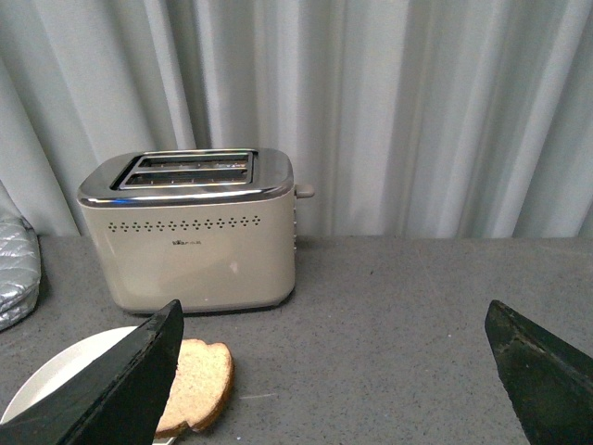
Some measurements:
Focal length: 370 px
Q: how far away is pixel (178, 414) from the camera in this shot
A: I'd say 0.337 meters.
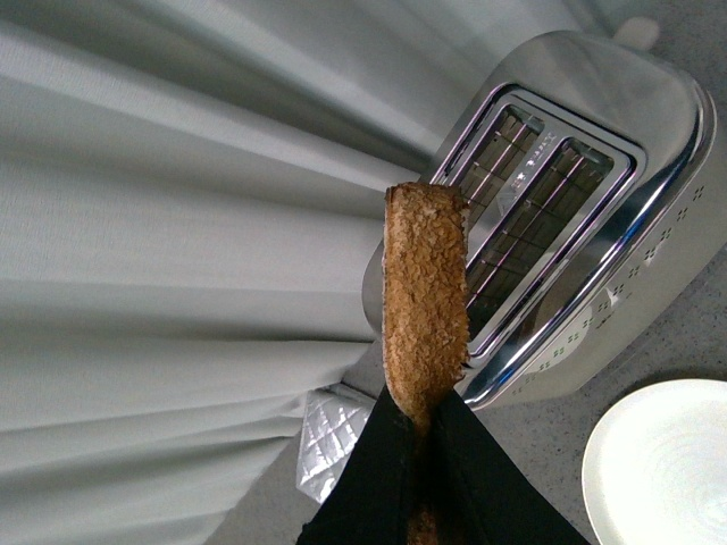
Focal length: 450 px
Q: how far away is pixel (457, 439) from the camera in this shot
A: I'd say 0.075 meters.
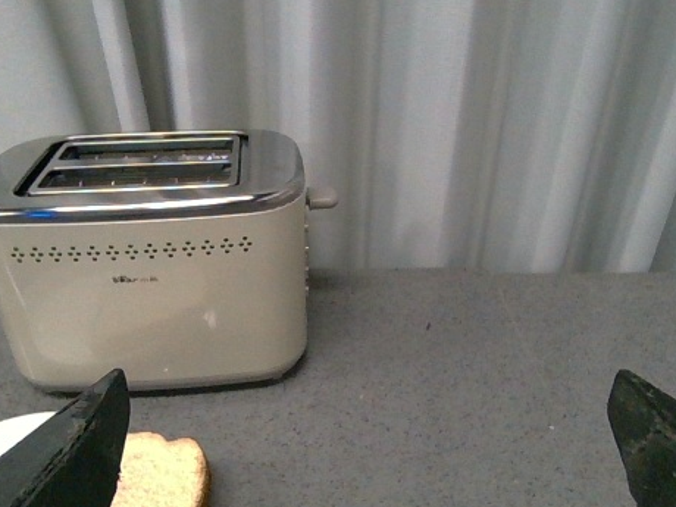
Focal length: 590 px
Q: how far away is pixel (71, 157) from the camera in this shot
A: I'd say 0.475 meters.
